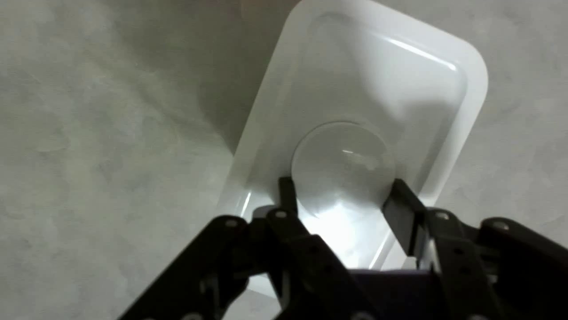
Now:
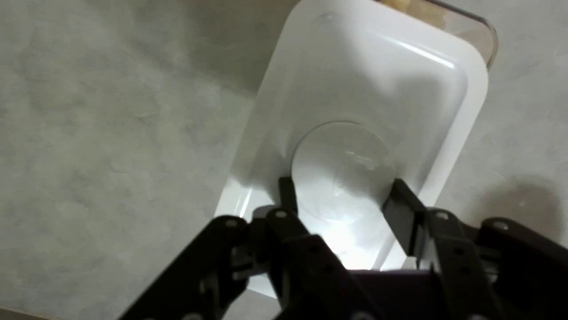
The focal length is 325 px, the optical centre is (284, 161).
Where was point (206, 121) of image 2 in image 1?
[124, 159]
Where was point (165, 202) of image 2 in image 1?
[72, 255]
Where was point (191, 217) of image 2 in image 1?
[104, 274]
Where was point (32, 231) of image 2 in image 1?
out of view
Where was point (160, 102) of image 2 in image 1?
[67, 135]
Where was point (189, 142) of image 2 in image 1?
[103, 184]
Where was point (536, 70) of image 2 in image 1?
[513, 115]
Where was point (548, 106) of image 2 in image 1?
[528, 156]
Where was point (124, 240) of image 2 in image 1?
[20, 301]
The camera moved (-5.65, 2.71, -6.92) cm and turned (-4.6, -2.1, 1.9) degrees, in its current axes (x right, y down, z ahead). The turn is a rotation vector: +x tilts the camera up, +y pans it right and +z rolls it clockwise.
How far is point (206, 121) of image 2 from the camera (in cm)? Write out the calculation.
In image 1: (124, 159)
Lens distortion: small
Without the rotation = (124, 159) rotated by (4.6, 2.1, -1.9) degrees = (138, 138)
Disparity in x = 138 - 206 = -68 px
Pixels from centre = 138 - 284 = -146 px
Depth = (focal length · move right - pixels from centre · move ahead) / disparity = (325 · (-5.65) - (-146) · (-6.92)) / (-68) = (-1836.25 - 1010.32) / (-68) = -2846.57 / (-68) = 41.9 cm
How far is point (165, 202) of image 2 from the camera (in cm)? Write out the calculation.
In image 1: (72, 255)
Lens distortion: small
Without the rotation = (72, 255) rotated by (4.6, 2.1, -1.9) degrees = (95, 232)
Disparity in x = 95 - 165 = -70 px
Pixels from centre = 95 - 284 = -189 px
Depth = (focal length · move right - pixels from centre · move ahead) / disparity = (325 · (-5.65) - (-189) · (-6.92)) / (-70) = (-1836.25 - 1307.88) / (-70) = -3144.13 / (-70) = 44.9 cm
